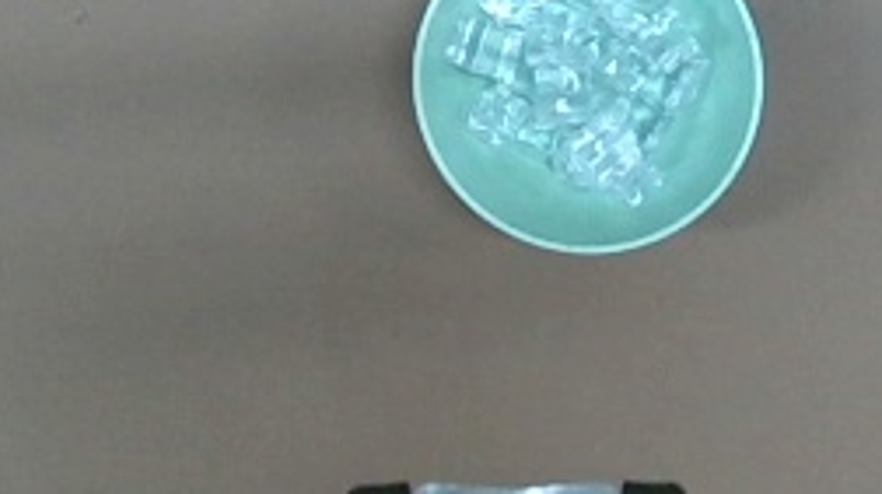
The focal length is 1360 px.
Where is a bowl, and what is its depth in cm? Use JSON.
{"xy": [505, 183], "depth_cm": 54.6}
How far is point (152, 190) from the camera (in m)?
0.593
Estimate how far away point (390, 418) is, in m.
0.602
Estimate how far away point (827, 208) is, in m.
0.574
